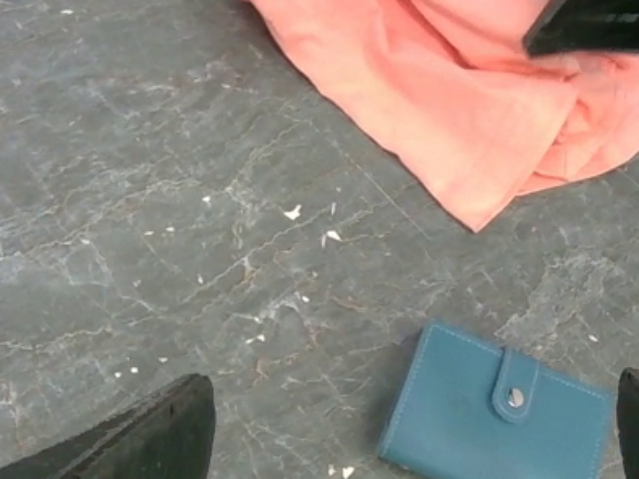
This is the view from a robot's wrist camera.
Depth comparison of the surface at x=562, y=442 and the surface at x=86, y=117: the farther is the surface at x=86, y=117.
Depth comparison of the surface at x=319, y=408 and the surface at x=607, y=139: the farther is the surface at x=607, y=139.
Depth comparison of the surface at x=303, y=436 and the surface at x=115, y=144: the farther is the surface at x=115, y=144.
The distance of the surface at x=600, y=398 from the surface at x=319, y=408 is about 14.2cm.
